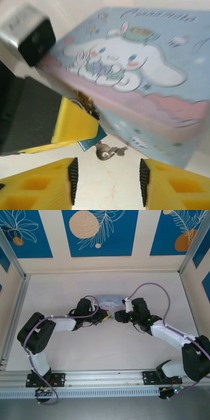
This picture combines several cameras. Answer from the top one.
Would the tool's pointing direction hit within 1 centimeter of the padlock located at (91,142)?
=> no
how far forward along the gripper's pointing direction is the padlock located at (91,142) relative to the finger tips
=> 4.8 centimeters
